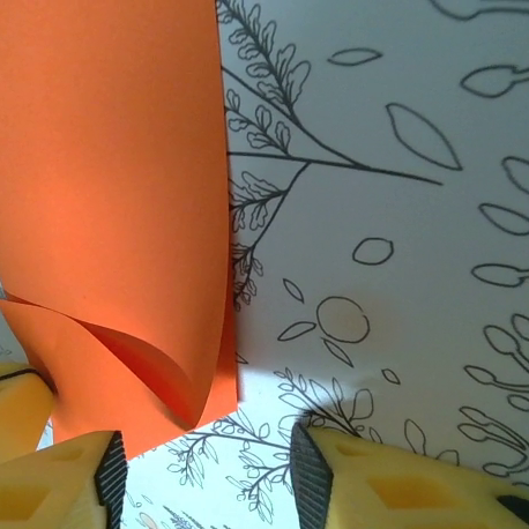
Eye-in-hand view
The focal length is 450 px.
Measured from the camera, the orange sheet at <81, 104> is 8.6cm away.
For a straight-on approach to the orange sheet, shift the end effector 2.5cm left and 6.5cm up.
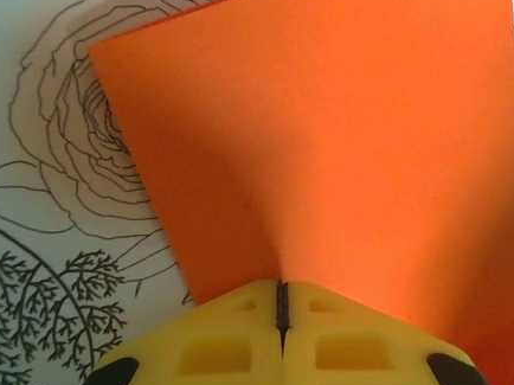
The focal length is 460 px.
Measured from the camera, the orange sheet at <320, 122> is 9.1cm away.
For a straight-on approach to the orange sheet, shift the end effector 0.7cm right and 3.4cm up.
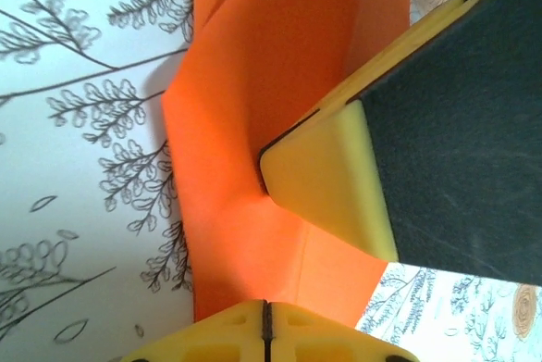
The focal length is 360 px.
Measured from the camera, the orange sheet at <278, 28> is 10.4cm away.
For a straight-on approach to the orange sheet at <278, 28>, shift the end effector 0.3cm right and 6.8cm up.
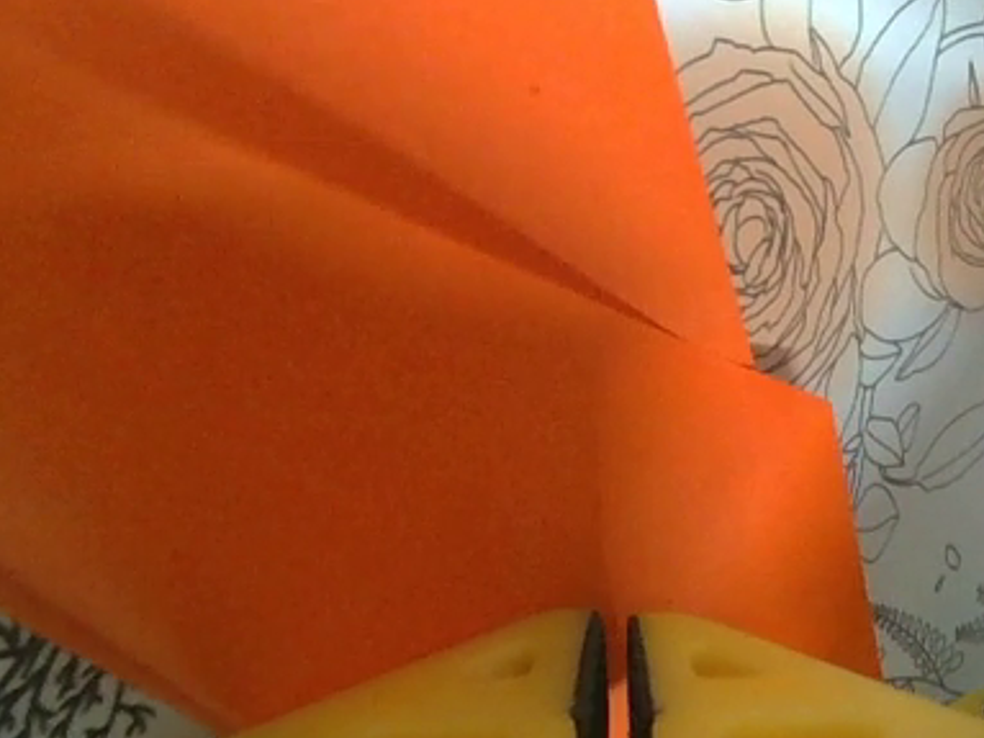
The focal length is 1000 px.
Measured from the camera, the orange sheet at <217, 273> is 6.9cm away.
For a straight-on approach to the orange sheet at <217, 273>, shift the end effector 2.8cm left and 4.3cm up.
